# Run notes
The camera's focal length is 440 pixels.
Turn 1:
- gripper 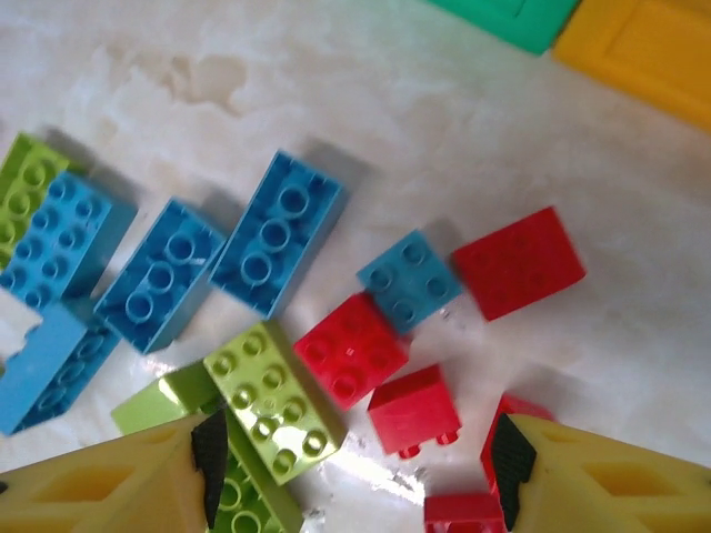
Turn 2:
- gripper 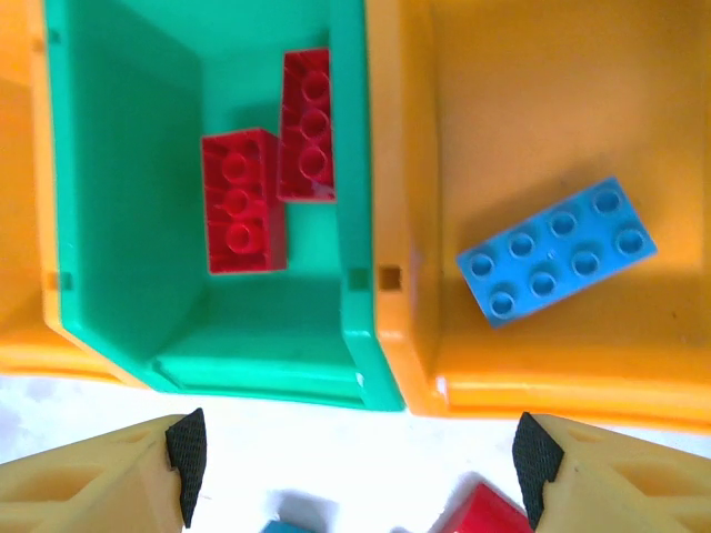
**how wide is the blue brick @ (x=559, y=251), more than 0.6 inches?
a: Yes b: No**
a: Yes

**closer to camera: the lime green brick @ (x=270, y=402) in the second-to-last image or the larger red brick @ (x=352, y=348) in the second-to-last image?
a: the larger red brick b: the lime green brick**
a: the larger red brick

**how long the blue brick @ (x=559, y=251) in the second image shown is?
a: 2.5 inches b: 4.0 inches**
a: 2.5 inches

